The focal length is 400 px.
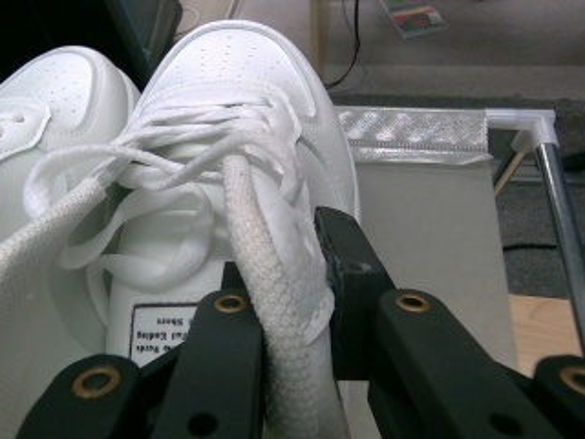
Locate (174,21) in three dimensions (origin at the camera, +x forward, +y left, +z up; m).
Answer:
(1.737, 0.529, 0.888)

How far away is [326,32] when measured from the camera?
151.5 cm

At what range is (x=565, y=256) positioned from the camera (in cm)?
19.2

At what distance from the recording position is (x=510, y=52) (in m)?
1.512

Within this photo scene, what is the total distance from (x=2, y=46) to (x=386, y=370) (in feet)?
4.308

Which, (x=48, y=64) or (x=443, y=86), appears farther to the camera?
(x=443, y=86)

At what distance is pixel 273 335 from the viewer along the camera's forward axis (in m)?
0.068

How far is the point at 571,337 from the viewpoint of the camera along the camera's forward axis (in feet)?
1.157

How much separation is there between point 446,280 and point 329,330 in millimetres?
124

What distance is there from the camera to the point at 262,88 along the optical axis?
5.62 inches

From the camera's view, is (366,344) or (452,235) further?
(452,235)

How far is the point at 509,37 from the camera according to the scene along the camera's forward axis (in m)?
1.557

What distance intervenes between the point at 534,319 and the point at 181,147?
0.366 meters

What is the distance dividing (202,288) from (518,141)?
22.6 centimetres

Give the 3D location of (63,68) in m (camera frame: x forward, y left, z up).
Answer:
(0.210, 0.127, 0.083)

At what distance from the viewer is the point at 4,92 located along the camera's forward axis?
0.665ft

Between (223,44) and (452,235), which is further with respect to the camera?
(452,235)

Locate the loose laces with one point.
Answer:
[154,165]
